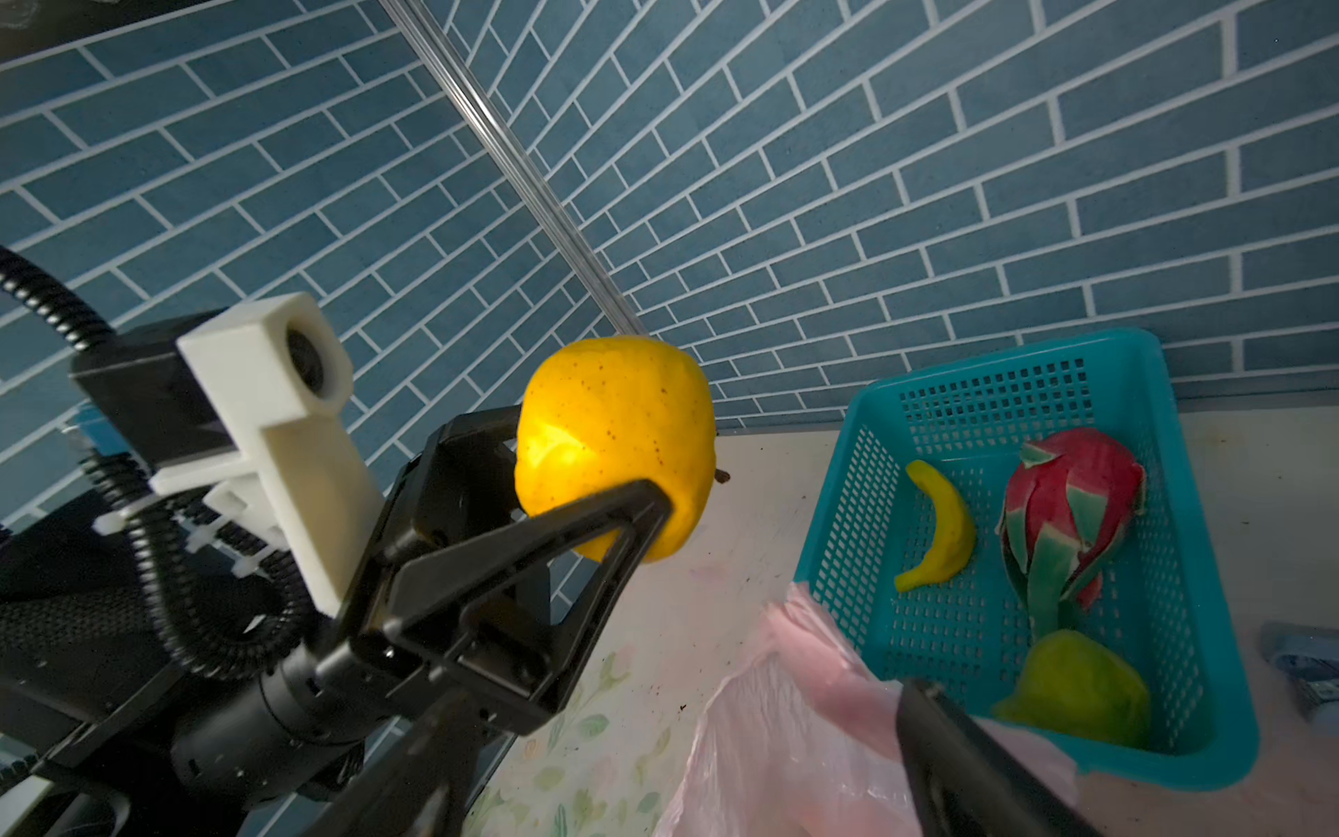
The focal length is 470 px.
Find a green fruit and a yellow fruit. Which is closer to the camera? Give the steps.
Green fruit: at (1081, 692), depth ≈ 29.3 cm
Yellow fruit: at (616, 408), depth ≈ 14.6 cm
Depths: 14.6 < 29.3
Answer: yellow fruit
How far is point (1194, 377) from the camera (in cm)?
45.3
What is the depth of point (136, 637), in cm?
14.3
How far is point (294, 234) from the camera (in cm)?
56.9
